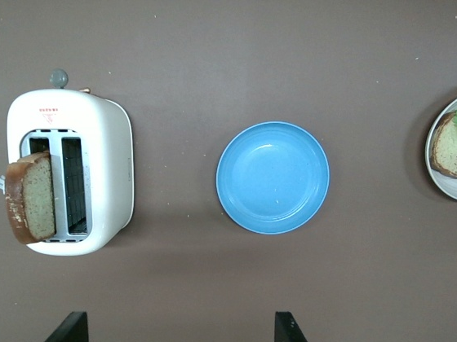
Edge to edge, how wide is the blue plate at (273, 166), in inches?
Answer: roughly 7.8 inches
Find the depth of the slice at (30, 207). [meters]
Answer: Roughly 0.364 meters from the viewpoint.
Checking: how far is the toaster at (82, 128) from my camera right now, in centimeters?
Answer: I'd estimate 39.9 centimeters.
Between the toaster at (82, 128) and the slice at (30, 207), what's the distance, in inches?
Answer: Around 4.6 inches.
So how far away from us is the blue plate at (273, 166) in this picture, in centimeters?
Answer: The depth is 56.4 centimeters.
